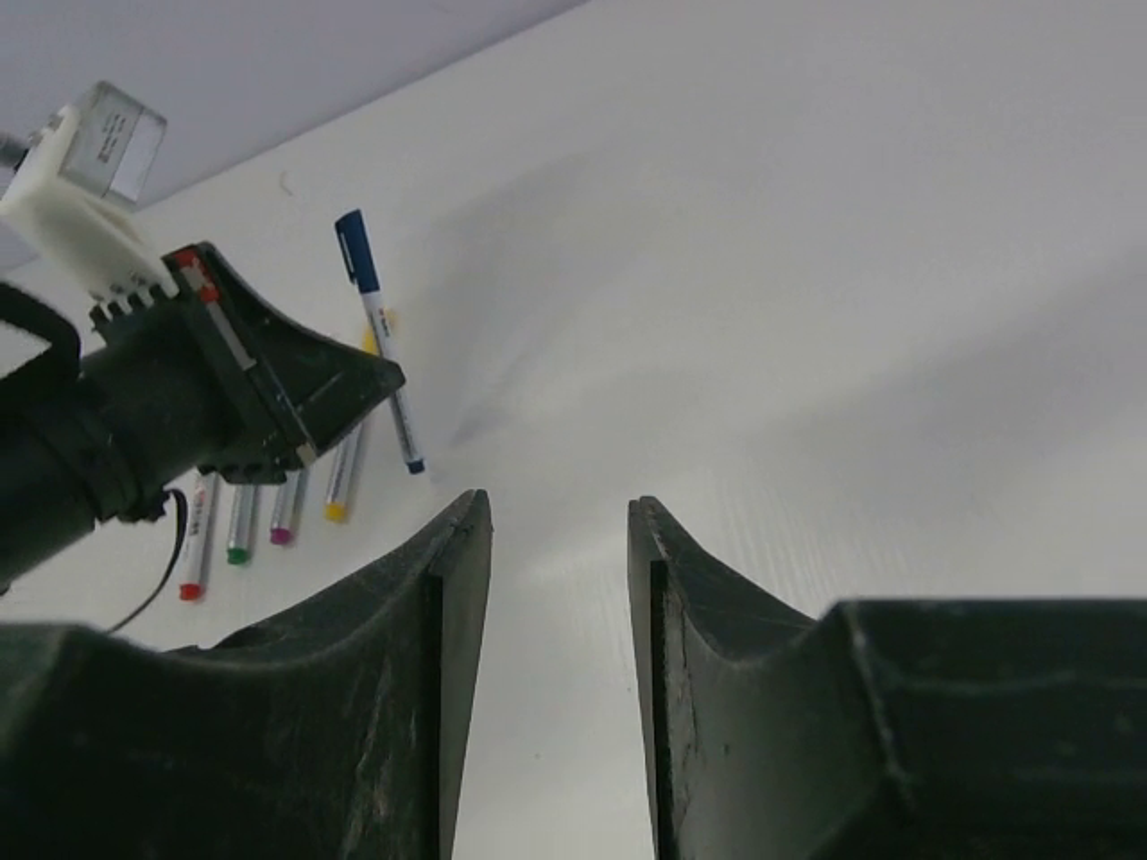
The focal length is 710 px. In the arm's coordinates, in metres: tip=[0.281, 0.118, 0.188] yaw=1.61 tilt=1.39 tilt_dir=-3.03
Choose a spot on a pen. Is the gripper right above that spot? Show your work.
Pen: at (348, 228)
Spot straight below the gripper: (737, 654)
Offset right in the picture ~ -0.152 m
Offset up in the picture ~ 0.195 m
Picture right, in the arm's axes = (cos(yaw), sin(yaw)) = (cos(1.61), sin(1.61)) = (-0.039, 0.999)
Picture up, in the arm's axes = (-sin(yaw), cos(yaw)) = (-0.999, -0.039)
Move = offset right * picture right + offset up * picture up = -0.152 * (-0.039, 0.999) + 0.195 * (-0.999, -0.039) = (-0.189, -0.159) m
New position = tip + move = (0.281, 0.118) + (-0.189, -0.159) = (0.092, -0.041) m
Distance to move = sqrt((-0.189)**2 + (-0.159)**2) = 0.247 m
Lined up (within 0.02 m)? 0.247 >= 0.02, so no
